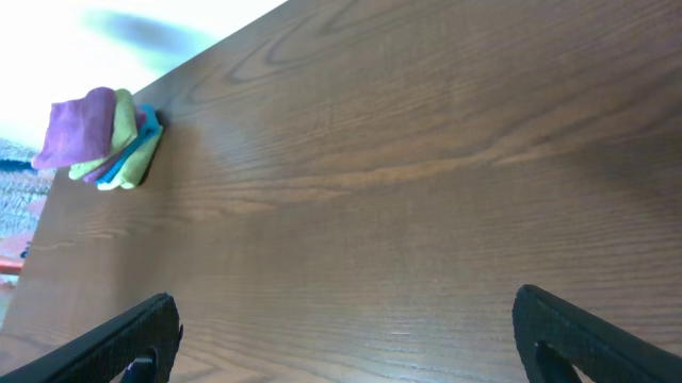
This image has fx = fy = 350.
Question: i need the depth for the point at [356, 87]
Measure in mm.
Answer: ~398 millimetres

Question: How far does the camera sit from the point at [275, 26] (mm)?
Answer: ~541 millimetres

Question: Compared to the point at [629, 349], how much farther from the lens is the point at [159, 23] (mm)?
Answer: ~576 millimetres

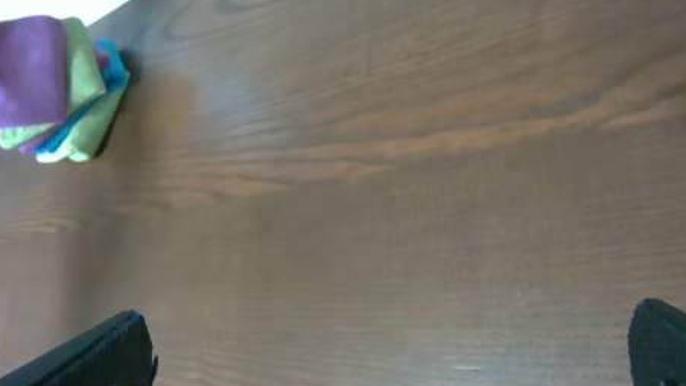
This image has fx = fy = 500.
Question: i need the depth for the point at [493, 289]
Measure in mm.
Answer: ~287 millimetres

Question: How far does the camera sit from the point at [163, 105] (mm)?
Answer: ~587 millimetres

Question: Compared to the point at [64, 380], how much farther from the lens is the point at [146, 134] (mm)?
Answer: ~515 millimetres

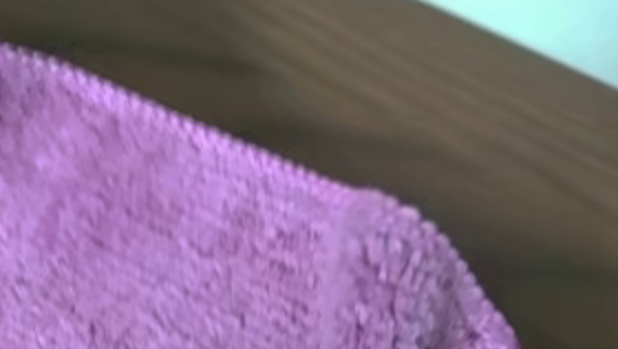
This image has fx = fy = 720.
Question: i need the depth for the point at [535, 283]
Measure in mm.
Answer: ~247 millimetres

Question: How far does the camera sit from the point at [427, 1] (mm)?
Answer: ~329 millimetres

